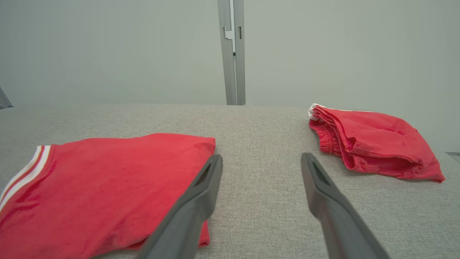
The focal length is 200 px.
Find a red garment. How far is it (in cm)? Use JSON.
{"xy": [380, 146], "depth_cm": 25.5}
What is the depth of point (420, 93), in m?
0.699
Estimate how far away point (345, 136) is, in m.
0.259
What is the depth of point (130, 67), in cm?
71.3
